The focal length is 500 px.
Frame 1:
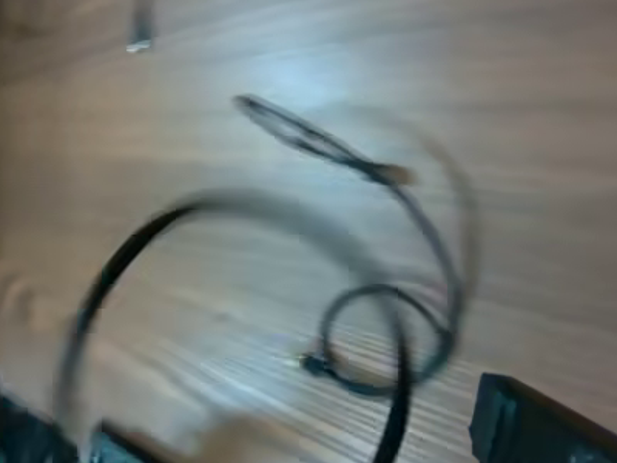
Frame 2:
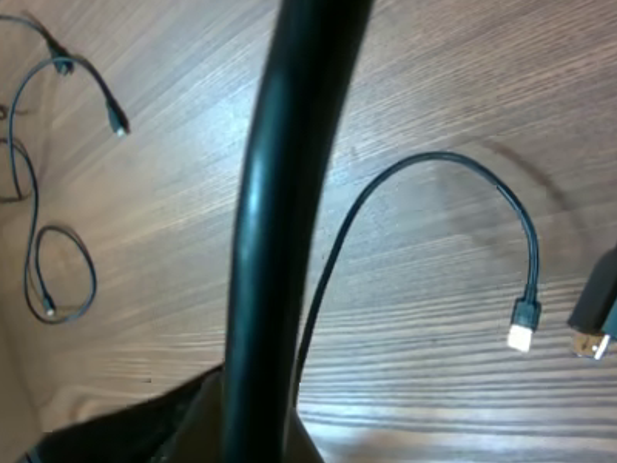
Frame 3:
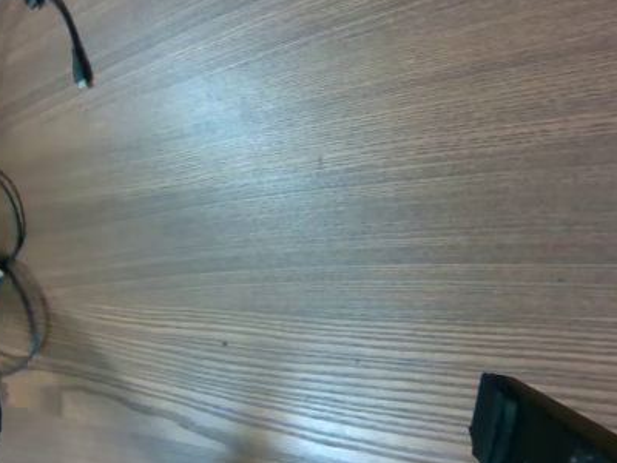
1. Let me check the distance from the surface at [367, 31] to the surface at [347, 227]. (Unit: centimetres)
15.3 cm
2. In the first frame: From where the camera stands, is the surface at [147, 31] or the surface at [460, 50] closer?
the surface at [460, 50]
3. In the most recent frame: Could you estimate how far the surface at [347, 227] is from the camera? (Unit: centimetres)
41.6 cm
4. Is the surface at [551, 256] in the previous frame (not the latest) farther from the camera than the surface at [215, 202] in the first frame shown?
no
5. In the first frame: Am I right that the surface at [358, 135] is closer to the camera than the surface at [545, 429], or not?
no
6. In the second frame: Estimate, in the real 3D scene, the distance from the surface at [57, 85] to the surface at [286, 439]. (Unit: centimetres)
65.7 cm
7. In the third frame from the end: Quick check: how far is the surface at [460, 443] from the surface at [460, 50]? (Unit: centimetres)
28.7 cm
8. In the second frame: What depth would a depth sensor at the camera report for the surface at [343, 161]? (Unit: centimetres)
43.3 cm
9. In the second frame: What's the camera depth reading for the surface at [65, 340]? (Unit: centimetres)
72.5 cm
